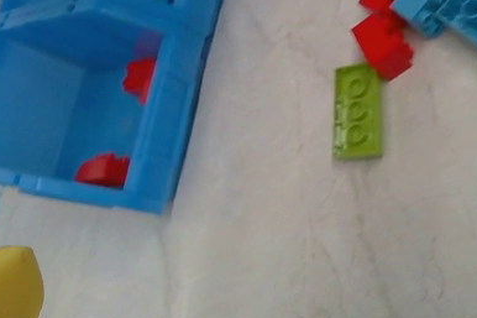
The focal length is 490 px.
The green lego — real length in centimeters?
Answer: roughly 6.5 centimetres
